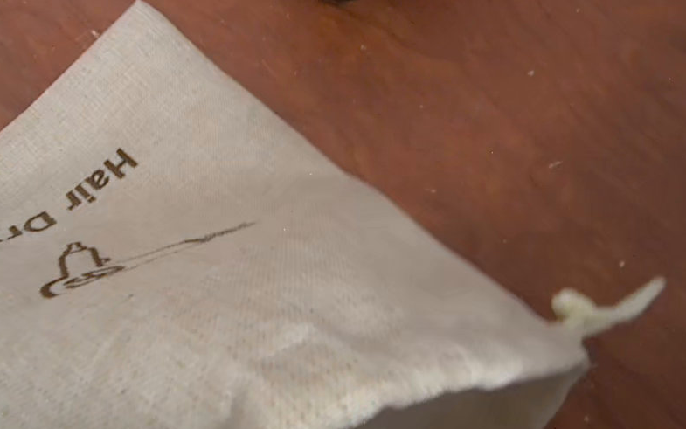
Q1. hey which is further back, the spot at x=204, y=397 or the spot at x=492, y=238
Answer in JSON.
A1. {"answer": "spot at x=492, y=238"}

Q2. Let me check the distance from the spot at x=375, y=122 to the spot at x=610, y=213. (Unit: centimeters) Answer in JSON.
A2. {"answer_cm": 9.8}

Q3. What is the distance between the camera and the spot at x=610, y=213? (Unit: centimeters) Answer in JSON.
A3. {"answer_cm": 24.8}

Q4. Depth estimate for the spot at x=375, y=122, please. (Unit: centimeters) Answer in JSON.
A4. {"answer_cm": 26.1}

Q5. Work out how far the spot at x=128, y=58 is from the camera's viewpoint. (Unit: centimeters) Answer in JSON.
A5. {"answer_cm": 27.1}

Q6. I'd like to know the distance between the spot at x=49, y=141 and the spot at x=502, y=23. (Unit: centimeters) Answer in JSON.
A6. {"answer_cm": 21.5}

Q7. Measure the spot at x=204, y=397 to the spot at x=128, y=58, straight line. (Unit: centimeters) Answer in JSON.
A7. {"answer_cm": 19.6}

